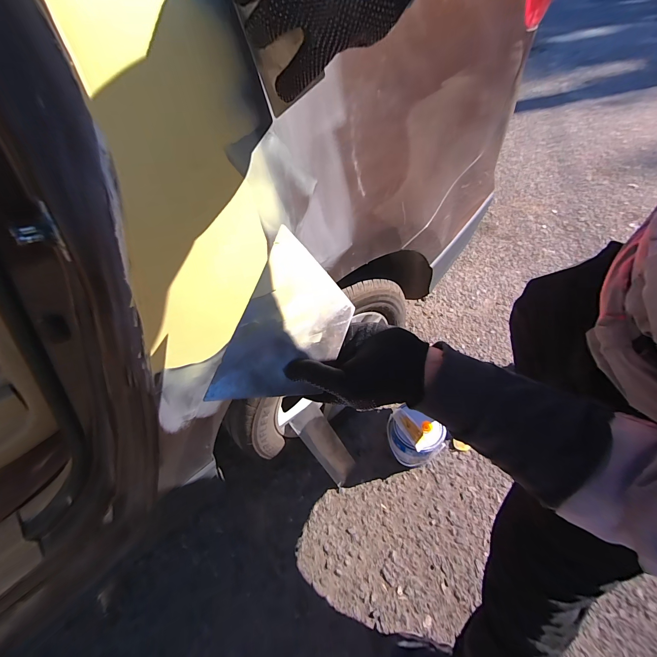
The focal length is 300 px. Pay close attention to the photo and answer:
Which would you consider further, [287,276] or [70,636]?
[70,636]

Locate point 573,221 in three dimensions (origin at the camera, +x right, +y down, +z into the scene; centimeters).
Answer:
(138.0, -60.5, 171.6)

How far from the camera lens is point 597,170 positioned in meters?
2.030

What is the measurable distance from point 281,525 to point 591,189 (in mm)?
2515

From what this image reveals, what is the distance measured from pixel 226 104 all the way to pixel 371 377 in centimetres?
32.6

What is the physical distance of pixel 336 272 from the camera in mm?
533

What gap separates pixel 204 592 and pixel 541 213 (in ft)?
7.698

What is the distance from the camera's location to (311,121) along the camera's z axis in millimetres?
372

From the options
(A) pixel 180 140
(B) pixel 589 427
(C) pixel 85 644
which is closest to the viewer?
(B) pixel 589 427

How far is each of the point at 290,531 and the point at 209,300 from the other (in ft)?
2.760

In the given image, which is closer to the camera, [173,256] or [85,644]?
[173,256]

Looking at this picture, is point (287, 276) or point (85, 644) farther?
point (85, 644)

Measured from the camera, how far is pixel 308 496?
0.972 metres

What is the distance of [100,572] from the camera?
641mm

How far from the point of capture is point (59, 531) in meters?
0.580

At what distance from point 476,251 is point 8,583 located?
195.2 cm

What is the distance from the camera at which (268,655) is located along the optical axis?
29.84 inches

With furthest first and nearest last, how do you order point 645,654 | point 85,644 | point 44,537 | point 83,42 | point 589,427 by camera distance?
point 85,644 → point 645,654 → point 44,537 → point 589,427 → point 83,42

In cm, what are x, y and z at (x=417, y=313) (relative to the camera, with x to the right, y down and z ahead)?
(41.2, -6.9, 139.9)

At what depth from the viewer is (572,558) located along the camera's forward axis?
467 millimetres

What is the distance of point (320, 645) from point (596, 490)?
2.846 ft

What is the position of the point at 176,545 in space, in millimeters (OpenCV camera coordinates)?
(-463, 663, 926)

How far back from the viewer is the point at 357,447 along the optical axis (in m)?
1.032
